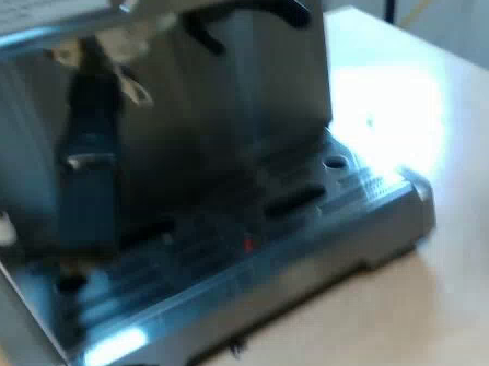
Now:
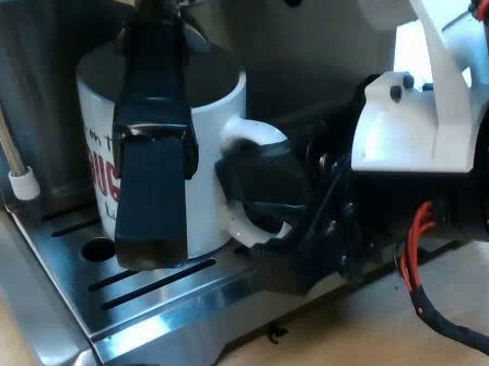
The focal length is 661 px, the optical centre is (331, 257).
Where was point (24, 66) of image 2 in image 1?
out of view
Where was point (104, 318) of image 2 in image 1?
[78, 341]
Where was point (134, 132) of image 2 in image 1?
[71, 162]
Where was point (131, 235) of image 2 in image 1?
[69, 241]
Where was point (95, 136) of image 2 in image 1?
hidden
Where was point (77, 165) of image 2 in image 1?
[49, 212]
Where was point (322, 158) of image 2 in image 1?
moved
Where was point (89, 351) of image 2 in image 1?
out of view
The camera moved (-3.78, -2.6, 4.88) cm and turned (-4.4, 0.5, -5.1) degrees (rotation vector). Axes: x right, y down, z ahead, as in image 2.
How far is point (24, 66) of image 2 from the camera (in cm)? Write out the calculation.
Match in image 1: out of view, so can't triangulate
Depth by eye ≈ 32.7 cm
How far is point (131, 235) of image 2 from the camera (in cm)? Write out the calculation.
Match in image 1: (69, 241)
Lens distortion: small
Corrected for the turn = (69, 241) rotated by (4.4, -0.5, 5.1) degrees = (65, 166)
Disparity in y = 166 − 235 = -69 px
Pixels from centre = 166 − 257 = -91 px
Depth = (focal length × move down − pixels from centre × move ahead) / disparity = (661 × (-2.6) − (-91) × 4.88) / (-69) = (-1718.6 − (-444.08)) / (-69) = -1274.52 / (-69) = 18.5 cm
